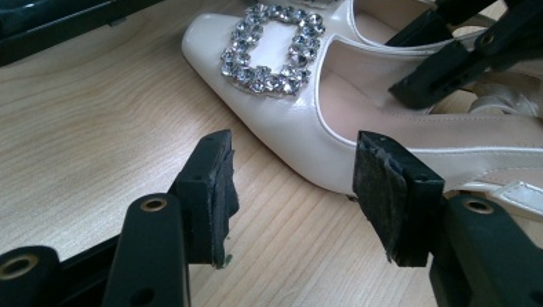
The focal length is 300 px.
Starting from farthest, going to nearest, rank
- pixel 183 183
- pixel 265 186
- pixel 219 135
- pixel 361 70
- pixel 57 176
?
pixel 361 70
pixel 265 186
pixel 57 176
pixel 219 135
pixel 183 183

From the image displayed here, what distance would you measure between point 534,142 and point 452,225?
11.3 centimetres

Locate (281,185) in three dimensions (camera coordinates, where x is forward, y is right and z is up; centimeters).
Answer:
(16.0, 0.5, -1.7)

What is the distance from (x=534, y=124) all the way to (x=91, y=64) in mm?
224

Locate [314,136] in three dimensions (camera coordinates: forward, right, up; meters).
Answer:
(0.138, 0.020, 0.008)

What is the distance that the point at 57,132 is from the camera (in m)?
0.132

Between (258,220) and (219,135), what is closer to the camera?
(219,135)

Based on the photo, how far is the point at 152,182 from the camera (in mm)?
138

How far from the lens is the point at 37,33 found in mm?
138

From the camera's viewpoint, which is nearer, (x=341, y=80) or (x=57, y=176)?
(x=57, y=176)

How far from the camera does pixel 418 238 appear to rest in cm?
7.7

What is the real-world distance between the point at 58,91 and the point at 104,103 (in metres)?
0.021

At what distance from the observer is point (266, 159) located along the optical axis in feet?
0.535

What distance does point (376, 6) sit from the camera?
0.227m

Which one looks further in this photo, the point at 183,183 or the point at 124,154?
the point at 124,154

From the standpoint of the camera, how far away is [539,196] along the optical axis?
129 mm

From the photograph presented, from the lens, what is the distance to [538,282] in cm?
5.0

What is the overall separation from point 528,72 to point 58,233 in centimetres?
22.9

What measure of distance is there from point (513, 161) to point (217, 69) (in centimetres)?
14.3

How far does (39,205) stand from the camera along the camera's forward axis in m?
0.119

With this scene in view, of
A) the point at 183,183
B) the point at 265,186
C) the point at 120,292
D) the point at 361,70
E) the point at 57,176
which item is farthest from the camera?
the point at 361,70

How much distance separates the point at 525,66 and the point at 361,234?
11.8cm

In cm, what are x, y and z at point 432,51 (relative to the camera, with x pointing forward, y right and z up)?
(15.9, 8.5, 5.4)
